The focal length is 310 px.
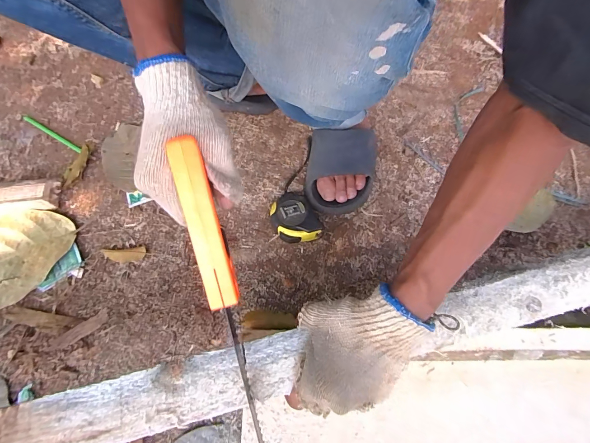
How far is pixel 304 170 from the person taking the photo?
0.538 m

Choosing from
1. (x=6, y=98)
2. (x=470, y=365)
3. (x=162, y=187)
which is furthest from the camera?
(x=6, y=98)

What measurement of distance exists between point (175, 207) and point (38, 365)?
1.184ft

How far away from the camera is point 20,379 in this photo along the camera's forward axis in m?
0.415

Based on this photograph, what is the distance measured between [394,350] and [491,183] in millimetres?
158

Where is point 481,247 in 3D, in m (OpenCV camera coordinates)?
(0.154, 0.021, 0.257)

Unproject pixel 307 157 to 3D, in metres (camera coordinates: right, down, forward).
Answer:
(0.022, -0.113, 0.549)

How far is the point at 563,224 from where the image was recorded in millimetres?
485

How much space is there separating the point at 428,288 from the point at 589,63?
0.583 ft

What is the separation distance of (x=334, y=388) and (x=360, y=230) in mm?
275

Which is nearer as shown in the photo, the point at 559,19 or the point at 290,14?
the point at 290,14

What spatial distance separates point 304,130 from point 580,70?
1.381ft

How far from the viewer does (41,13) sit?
0.345 meters

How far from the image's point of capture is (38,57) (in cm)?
64.9

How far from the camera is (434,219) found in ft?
0.880

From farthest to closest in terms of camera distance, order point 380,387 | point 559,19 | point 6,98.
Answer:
point 6,98 → point 380,387 → point 559,19

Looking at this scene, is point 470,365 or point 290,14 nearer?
point 290,14

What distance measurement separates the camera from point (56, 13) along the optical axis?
34.6cm

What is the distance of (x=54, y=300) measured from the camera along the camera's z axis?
1.498ft

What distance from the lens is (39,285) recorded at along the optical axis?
45.9 centimetres

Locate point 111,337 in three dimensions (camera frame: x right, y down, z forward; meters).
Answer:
(-0.258, 0.163, 0.438)

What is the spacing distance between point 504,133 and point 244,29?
203 mm

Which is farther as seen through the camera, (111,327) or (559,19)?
(111,327)
